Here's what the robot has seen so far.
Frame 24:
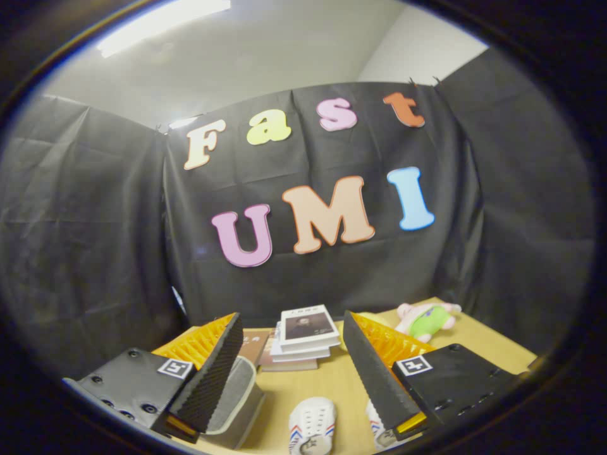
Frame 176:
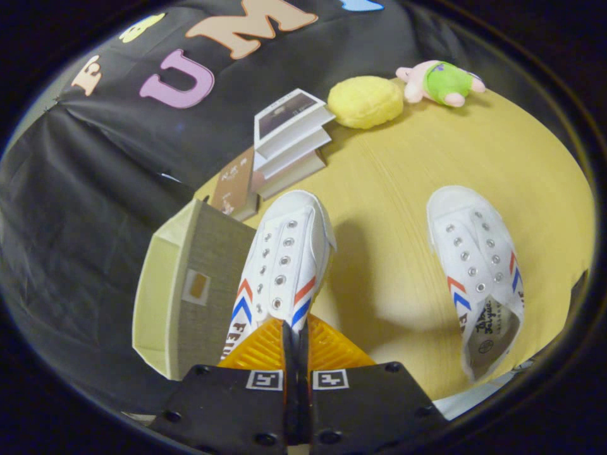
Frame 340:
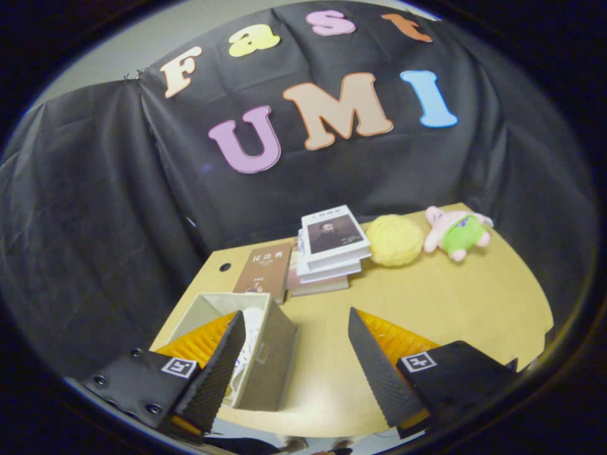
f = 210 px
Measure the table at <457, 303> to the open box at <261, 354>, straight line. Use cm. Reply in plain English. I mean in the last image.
Around 44.2 centimeters.
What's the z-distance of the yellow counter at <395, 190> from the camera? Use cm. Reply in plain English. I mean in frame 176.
I'd say 28.9 centimeters.
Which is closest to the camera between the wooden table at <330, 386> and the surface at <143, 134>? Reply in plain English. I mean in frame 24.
Should be the wooden table at <330, 386>.
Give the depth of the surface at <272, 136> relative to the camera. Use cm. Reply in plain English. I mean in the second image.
That's 35.6 centimeters.
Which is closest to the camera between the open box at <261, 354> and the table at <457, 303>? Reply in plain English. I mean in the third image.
The nearer one is the open box.
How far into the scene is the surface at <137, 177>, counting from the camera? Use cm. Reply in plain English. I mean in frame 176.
It's roughly 75.8 centimeters from the lens.
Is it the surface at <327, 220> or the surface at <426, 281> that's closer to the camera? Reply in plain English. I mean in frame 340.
The surface at <426, 281> is closest.
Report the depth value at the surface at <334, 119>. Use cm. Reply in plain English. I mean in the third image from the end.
The depth is 92.9 centimeters.
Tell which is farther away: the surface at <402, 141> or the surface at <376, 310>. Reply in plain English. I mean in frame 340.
The surface at <402, 141> is more distant.
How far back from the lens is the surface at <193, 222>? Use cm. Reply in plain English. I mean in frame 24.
Its depth is about 101.1 centimeters.
